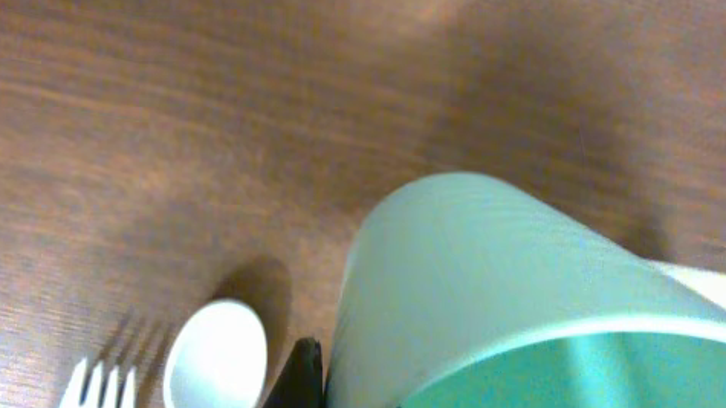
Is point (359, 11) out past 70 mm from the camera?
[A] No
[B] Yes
[B]
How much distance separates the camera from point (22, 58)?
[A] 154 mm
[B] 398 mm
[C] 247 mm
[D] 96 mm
[A]
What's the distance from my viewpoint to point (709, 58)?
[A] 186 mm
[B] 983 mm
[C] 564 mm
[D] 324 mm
[A]
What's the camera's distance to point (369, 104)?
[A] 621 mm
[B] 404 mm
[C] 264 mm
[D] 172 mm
[D]
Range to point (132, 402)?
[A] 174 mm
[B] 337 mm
[A]
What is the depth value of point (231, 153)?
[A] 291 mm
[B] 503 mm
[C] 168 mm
[C]
